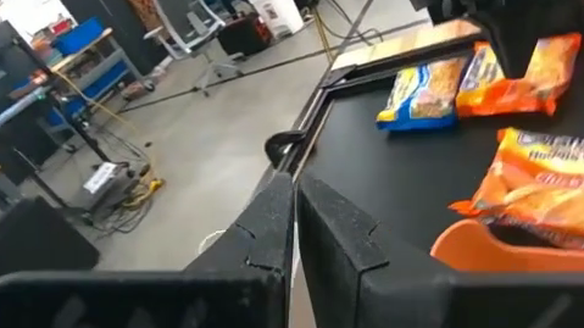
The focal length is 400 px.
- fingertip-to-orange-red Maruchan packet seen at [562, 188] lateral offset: right 24.3 cm
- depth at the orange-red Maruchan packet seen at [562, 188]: 32.6 cm
